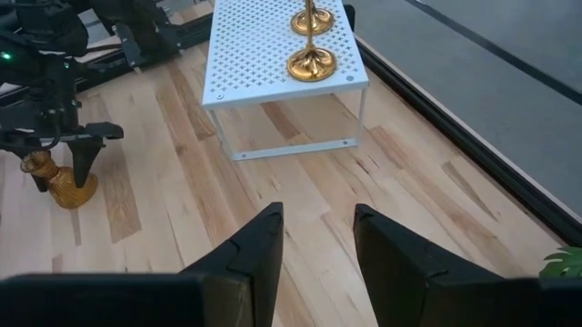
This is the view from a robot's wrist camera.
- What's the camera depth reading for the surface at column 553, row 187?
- 132.7 cm.
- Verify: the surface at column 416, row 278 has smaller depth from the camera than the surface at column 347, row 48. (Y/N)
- Y.
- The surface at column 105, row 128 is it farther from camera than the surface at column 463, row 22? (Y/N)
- N.
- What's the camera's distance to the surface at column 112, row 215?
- 46.5 cm.
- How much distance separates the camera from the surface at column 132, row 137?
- 55.5 cm.
